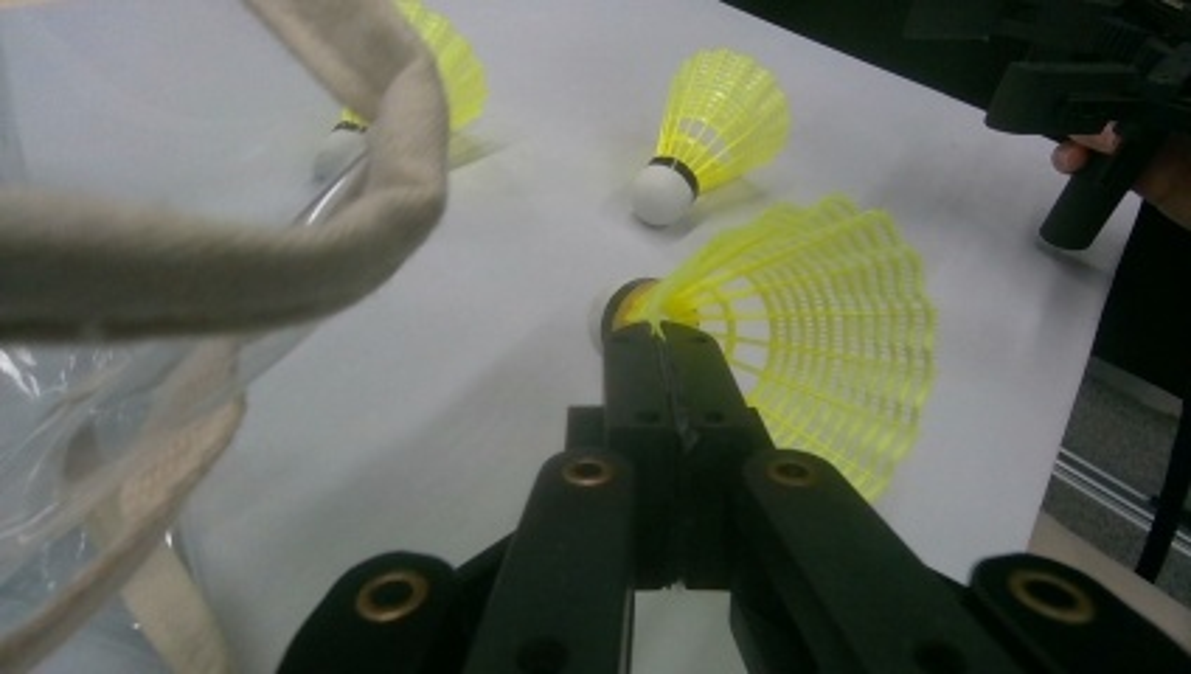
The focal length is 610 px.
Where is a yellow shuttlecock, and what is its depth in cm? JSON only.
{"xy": [726, 122], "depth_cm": 26.7}
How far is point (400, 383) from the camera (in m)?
0.190
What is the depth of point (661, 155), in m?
0.267
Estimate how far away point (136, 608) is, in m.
0.124
